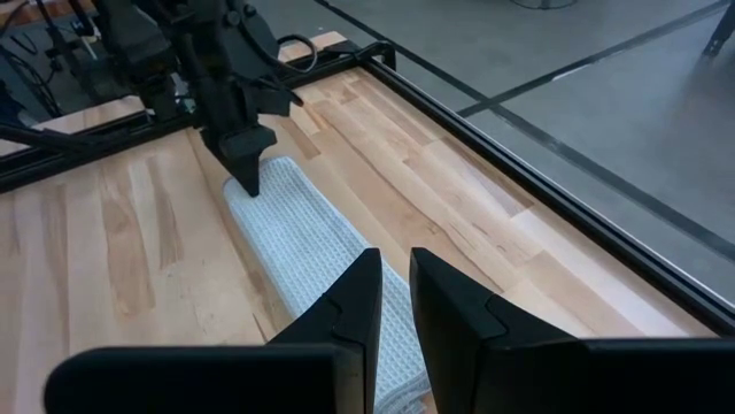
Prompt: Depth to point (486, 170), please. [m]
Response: 0.511

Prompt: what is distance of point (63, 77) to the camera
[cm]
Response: 251.2

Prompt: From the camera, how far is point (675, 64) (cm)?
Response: 230.3

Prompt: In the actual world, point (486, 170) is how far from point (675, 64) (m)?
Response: 2.643

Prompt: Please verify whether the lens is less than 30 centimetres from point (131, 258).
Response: no

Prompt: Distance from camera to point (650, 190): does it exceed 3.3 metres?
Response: no

